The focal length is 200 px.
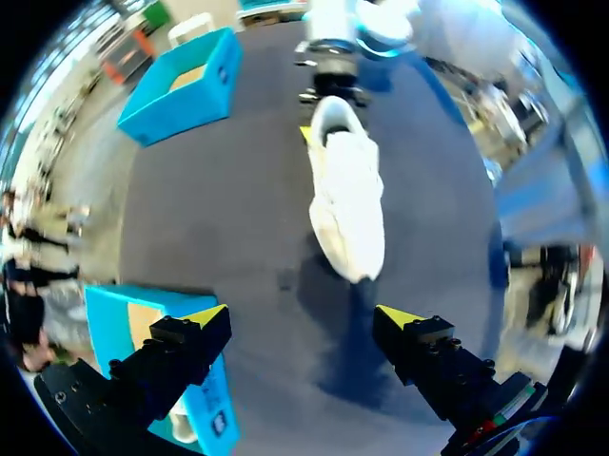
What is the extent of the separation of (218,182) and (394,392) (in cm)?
55.9

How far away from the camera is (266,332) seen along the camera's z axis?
1.046 ft

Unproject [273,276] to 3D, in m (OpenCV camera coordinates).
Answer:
(-0.050, 0.076, 0.336)

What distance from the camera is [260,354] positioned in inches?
12.26

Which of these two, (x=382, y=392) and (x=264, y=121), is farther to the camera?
(x=264, y=121)

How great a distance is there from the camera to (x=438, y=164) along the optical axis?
345 millimetres

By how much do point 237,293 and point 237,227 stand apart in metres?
0.12

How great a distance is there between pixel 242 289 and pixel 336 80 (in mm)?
382

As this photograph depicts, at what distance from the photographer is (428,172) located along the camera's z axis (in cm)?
34.4

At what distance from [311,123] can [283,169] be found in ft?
0.35

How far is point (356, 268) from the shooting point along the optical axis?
10.53 inches

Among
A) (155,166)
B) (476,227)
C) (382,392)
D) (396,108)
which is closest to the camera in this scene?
(382,392)

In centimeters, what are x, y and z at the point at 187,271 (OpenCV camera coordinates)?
(-22.9, 7.7, 35.1)

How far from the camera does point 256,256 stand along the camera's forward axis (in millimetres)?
345

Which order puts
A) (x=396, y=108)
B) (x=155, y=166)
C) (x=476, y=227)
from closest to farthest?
1. (x=476, y=227)
2. (x=396, y=108)
3. (x=155, y=166)

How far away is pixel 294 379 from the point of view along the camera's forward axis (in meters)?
0.30

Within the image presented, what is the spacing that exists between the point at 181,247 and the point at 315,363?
34.4 cm

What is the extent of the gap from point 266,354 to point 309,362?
0.08 metres

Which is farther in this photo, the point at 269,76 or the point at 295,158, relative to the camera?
the point at 269,76

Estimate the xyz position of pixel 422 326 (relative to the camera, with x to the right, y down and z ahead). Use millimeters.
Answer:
(55, 43, 73)

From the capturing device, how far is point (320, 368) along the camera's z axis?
299 millimetres

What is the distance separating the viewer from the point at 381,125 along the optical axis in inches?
14.62
